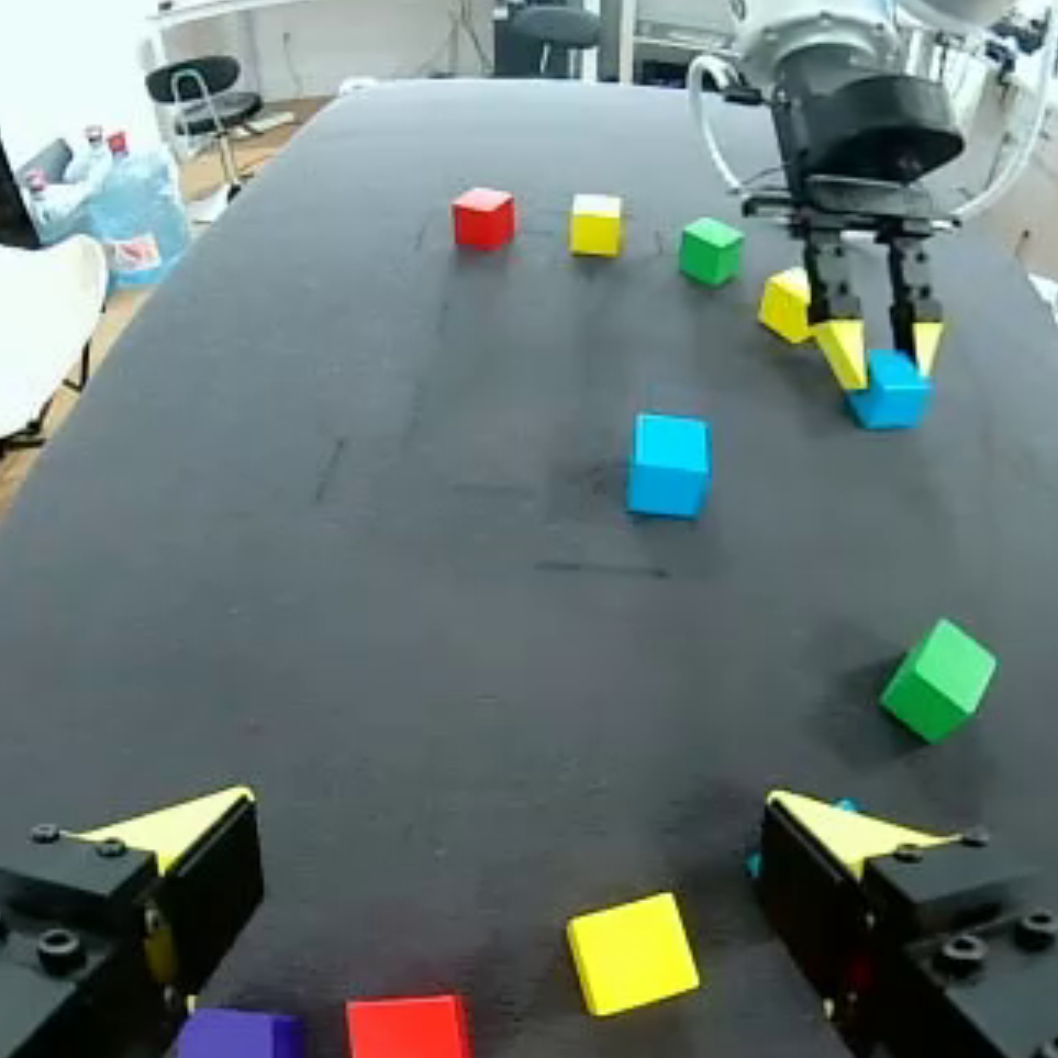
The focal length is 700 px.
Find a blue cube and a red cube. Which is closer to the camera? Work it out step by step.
Blue cube: pixel (667, 469), depth ≈ 27.3 cm
Red cube: pixel (413, 1053), depth ≈ 15.1 cm
Comparison: 15.1 < 27.3
Closer: red cube
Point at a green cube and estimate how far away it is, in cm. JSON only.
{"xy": [940, 683], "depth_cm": 21.1}
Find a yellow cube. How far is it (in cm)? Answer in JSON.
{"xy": [631, 954], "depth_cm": 16.8}
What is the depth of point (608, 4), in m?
1.887
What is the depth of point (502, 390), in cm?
34.4
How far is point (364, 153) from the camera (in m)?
0.547
